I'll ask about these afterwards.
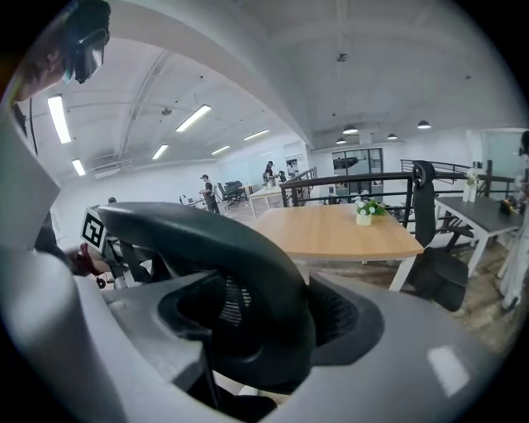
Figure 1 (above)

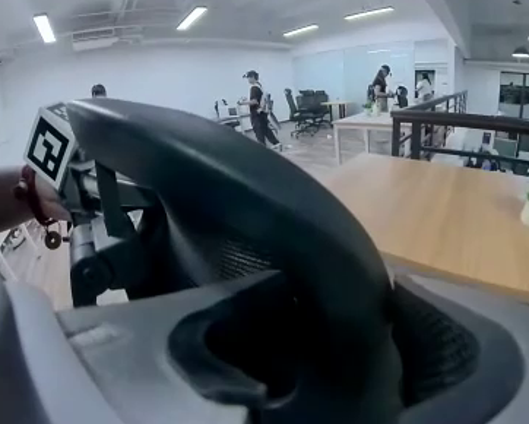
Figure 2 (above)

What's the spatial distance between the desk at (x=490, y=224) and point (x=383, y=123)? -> It comes to 2.00 meters.
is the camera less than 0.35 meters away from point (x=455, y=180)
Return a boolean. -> false
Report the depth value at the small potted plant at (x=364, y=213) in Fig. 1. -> Roughly 0.67 meters from the viewpoint.
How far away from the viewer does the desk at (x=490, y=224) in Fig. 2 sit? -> 0.47 meters, roughly.
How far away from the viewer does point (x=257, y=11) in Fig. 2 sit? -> Estimated at 4.59 meters.
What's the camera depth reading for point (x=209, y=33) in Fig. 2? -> Point (x=209, y=33) in Fig. 2 sits about 4.73 meters away.
